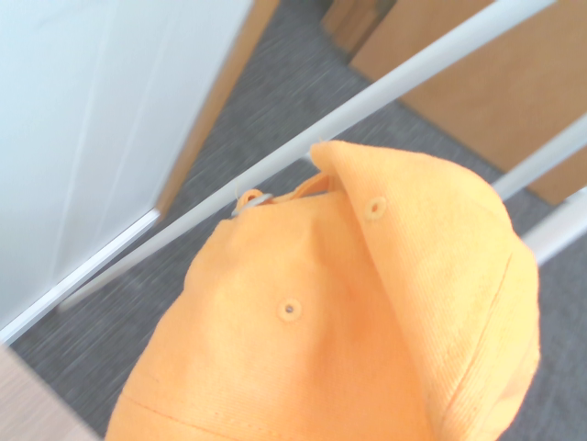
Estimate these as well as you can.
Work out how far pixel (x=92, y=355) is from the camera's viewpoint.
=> 3.6 ft
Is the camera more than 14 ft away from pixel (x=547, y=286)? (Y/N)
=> N
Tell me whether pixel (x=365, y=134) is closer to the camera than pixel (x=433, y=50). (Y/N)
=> N
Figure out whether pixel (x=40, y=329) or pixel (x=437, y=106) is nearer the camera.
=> pixel (x=40, y=329)
